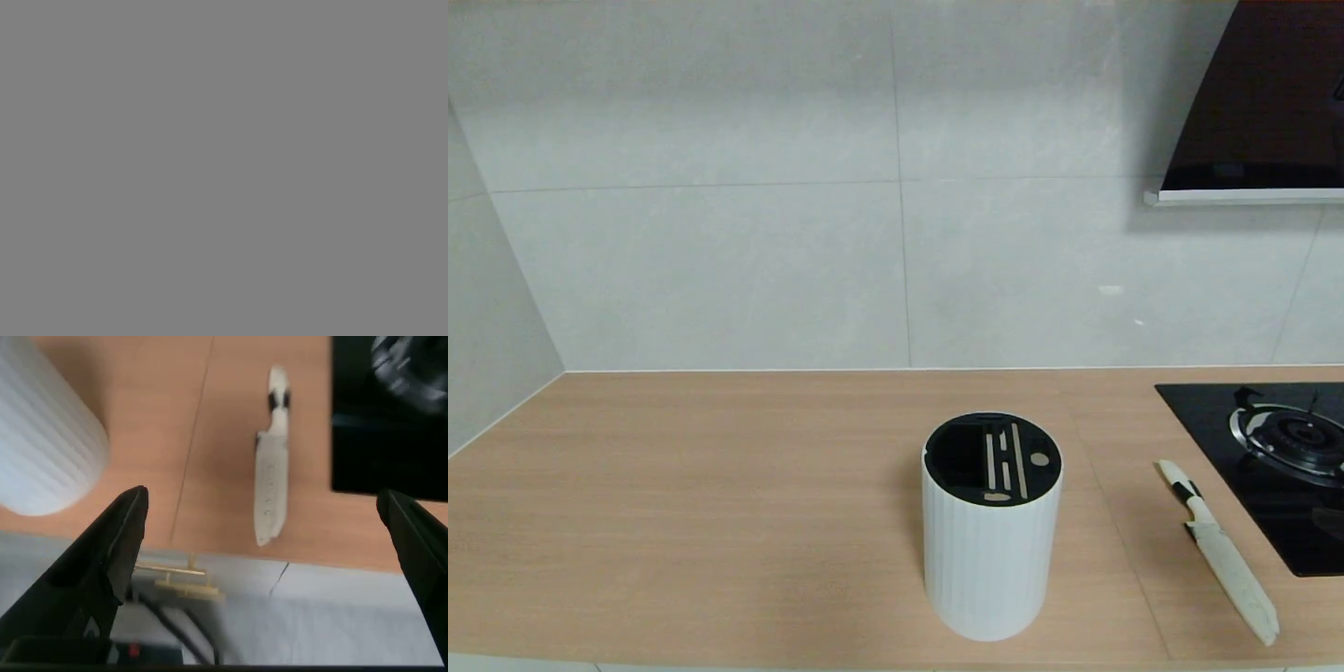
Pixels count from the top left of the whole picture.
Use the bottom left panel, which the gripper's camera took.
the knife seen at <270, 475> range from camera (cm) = 39.1
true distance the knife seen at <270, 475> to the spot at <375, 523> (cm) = 14.7
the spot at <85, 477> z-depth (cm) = 41.0
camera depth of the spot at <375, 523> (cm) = 37.6
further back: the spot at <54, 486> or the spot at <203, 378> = spot at <203, 378>
